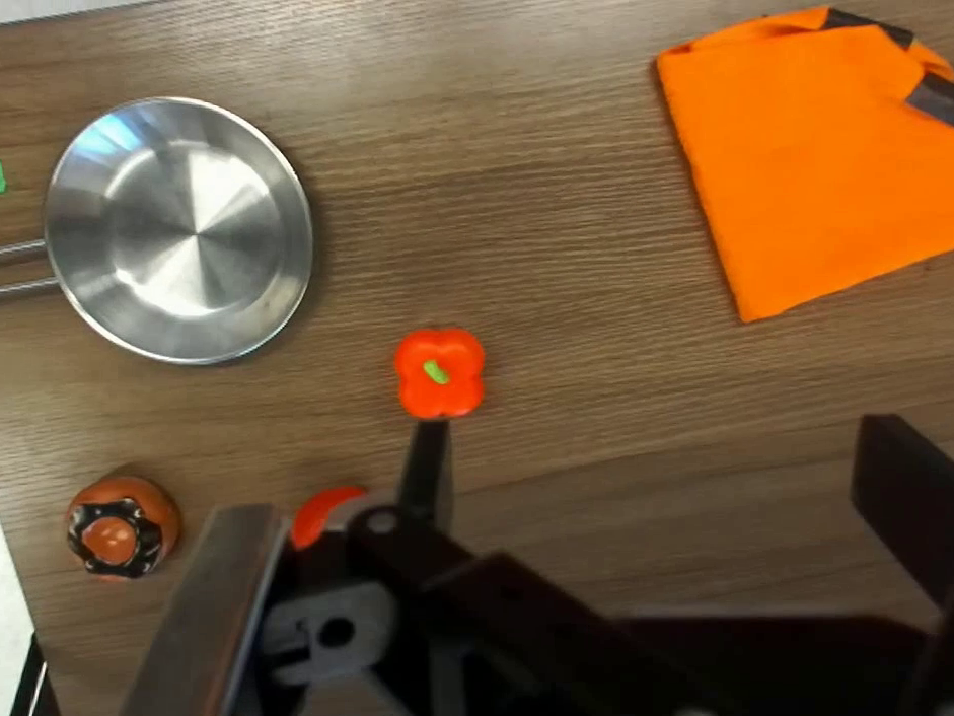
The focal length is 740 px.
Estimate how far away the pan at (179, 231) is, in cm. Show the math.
Actual span ≈ 12.6 cm
Opposite edges: (100, 332), (162, 97)
Span in pixels = √((162 − 100)² + (332 − 97)²) = 243 px
Depth = focal length × actual span ÷ span in pixels = 740 × 12.6 ÷ 243 = 38.4 cm
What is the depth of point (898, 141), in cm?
40.0
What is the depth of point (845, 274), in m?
0.420
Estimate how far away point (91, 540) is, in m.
0.416
